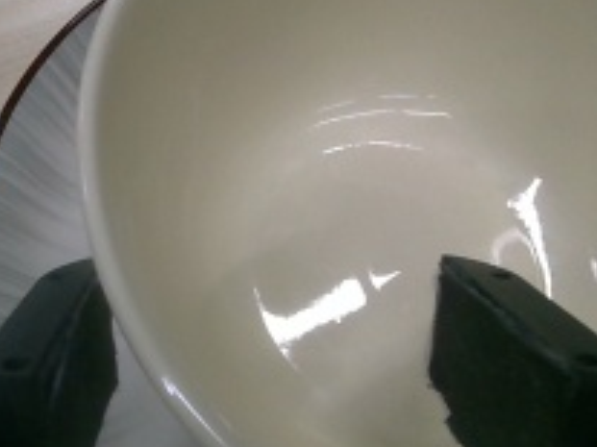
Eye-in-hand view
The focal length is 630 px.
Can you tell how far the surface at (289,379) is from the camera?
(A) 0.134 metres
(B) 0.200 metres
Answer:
(A) 0.134 metres
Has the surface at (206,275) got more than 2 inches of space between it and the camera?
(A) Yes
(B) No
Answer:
(A) Yes
